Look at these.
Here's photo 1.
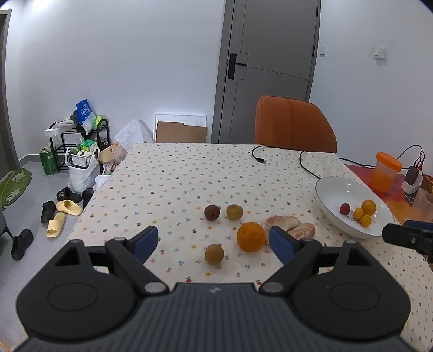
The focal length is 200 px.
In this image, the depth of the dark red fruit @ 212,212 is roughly 32 cm.
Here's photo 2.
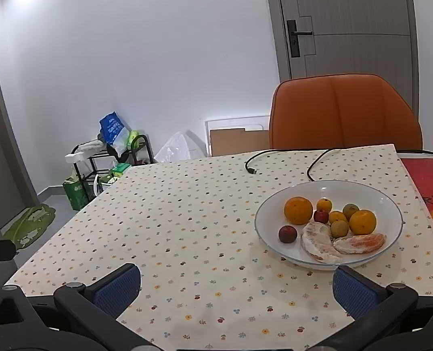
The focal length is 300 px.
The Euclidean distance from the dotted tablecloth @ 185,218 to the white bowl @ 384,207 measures 33 cm.
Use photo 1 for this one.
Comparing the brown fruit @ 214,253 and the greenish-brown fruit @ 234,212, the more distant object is the greenish-brown fruit.
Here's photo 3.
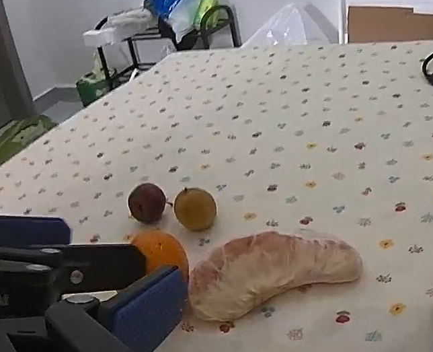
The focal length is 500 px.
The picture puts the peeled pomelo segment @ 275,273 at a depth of 25 cm.
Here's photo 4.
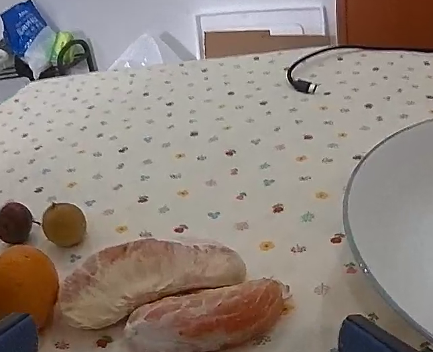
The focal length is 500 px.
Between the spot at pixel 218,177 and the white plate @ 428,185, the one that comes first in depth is the white plate @ 428,185.
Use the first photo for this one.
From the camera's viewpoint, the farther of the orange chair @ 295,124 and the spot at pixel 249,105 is the spot at pixel 249,105.
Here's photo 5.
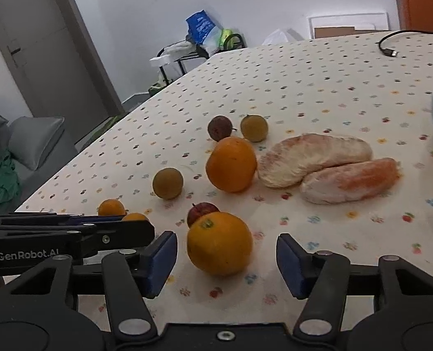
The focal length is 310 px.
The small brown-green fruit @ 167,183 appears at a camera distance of 25 cm.
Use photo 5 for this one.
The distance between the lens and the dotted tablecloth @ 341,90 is 32 cm.
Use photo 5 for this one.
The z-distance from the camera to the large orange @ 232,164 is 22 cm.
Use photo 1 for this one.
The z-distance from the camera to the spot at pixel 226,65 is 151 cm.
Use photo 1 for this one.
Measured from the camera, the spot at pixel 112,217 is 30 cm away.
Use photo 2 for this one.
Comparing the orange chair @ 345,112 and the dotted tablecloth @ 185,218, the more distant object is the orange chair.
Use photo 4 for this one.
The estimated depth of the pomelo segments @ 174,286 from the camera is 23 cm.
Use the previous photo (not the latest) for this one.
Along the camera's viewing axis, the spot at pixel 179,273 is 23 cm out.
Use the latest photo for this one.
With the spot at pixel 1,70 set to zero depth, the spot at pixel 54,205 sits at -155 cm.
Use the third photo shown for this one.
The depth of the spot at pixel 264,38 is 172 cm.
